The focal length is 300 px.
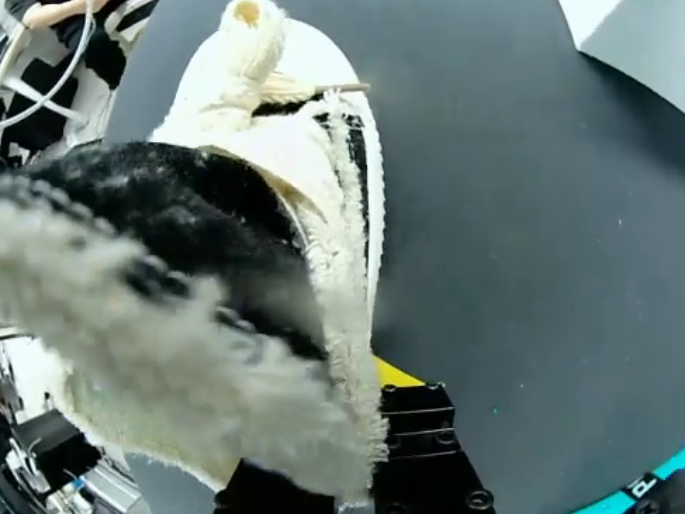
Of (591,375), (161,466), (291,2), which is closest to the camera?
(591,375)

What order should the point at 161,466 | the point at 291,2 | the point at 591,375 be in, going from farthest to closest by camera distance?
the point at 161,466 → the point at 291,2 → the point at 591,375

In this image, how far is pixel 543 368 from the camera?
0.139 meters

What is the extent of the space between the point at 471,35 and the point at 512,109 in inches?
2.33

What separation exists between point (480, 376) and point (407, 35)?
20.9cm

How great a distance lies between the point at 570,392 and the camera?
0.135 metres

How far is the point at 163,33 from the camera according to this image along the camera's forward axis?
171 millimetres

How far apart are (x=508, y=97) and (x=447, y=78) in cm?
3.9

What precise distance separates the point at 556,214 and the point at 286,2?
0.763 feet

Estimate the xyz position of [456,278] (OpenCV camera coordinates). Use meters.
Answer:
(0.059, 0.011, 0.146)

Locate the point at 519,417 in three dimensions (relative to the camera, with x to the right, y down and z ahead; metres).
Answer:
(0.108, 0.101, 0.140)

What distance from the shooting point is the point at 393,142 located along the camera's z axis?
14.7 cm

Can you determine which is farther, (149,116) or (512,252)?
(149,116)

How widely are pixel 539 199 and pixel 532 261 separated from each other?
0.116 ft

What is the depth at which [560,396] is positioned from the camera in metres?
0.136

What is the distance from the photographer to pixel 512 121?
0.139 metres

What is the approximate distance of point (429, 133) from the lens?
0.146 metres

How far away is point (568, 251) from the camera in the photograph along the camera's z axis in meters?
0.136

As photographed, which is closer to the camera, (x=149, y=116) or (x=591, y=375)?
(x=591, y=375)

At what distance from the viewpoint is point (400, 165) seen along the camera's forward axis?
14.7 centimetres

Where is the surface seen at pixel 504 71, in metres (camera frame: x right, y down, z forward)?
(0.099, -0.116, 0.138)

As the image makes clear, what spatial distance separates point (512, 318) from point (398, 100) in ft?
0.448

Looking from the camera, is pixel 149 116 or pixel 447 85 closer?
pixel 447 85
